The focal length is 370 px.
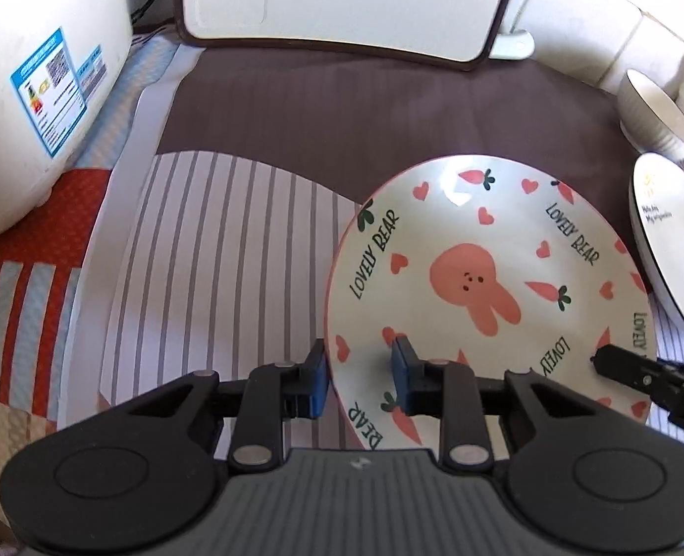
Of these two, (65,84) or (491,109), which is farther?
(491,109)

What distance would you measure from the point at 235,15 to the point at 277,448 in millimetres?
340

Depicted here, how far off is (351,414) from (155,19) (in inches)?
15.90

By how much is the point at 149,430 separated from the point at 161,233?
169 mm

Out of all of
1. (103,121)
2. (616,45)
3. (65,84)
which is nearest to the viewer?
(65,84)

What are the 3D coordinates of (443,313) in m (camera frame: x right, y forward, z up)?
(0.055, 0.195, -0.020)

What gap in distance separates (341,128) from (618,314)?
0.232 m

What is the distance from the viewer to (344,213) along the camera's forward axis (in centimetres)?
22.5

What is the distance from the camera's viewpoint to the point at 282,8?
0.257 m

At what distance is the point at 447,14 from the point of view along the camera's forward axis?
0.258 m

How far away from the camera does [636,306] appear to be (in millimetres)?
178

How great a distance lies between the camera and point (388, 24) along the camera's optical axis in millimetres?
271

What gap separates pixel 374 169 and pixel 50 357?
9.54 inches

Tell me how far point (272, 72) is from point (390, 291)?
0.220 metres

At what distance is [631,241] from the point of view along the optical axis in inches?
9.90

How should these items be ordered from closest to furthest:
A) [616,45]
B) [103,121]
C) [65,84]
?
[65,84] → [103,121] → [616,45]

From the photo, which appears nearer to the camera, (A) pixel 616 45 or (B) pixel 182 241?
(B) pixel 182 241

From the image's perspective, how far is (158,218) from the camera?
21.1 centimetres

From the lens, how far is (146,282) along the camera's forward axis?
19.3 centimetres

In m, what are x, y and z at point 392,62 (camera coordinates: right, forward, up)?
(0.045, 0.301, 0.200)

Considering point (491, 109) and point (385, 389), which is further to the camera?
point (491, 109)

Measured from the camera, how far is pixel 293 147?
24.4 centimetres

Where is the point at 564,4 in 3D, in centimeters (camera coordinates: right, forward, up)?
(23.7, 26.0, 29.5)
